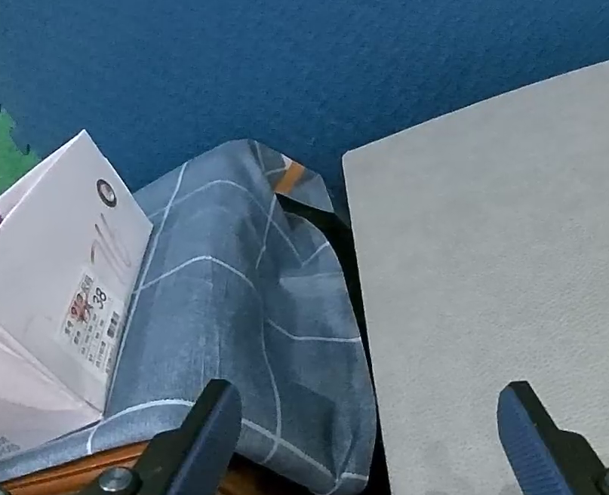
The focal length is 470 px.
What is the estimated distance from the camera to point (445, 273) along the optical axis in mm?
252

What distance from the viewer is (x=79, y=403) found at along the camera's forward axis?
0.23m

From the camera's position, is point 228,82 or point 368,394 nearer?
point 368,394

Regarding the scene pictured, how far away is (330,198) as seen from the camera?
59.6 cm

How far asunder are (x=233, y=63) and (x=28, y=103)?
296 mm

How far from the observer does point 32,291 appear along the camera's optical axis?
0.24 m

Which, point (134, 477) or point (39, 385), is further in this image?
point (39, 385)

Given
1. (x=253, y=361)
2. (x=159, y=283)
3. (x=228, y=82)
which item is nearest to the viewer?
(x=253, y=361)

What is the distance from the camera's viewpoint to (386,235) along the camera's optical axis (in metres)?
0.30

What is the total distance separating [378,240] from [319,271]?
0.489 ft

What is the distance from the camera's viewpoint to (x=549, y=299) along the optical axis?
0.670 feet

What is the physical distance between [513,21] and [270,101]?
300 millimetres

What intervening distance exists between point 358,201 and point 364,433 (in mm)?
174

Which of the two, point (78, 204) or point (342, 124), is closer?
point (78, 204)

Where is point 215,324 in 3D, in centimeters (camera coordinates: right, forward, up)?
(-5.5, 27.6, -4.6)

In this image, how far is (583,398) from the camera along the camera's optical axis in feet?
0.52

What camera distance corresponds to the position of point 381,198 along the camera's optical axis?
0.34 metres

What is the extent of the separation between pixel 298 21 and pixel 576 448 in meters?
0.50

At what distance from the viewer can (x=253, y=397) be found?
25.3cm

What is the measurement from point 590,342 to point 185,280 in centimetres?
25.4

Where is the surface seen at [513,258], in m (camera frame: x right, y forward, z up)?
(0.114, 0.236, -0.006)

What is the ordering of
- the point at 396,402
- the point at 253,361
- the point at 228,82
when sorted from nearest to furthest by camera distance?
the point at 396,402
the point at 253,361
the point at 228,82

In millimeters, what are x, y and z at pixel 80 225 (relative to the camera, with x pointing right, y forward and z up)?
(-166, 313, 17)
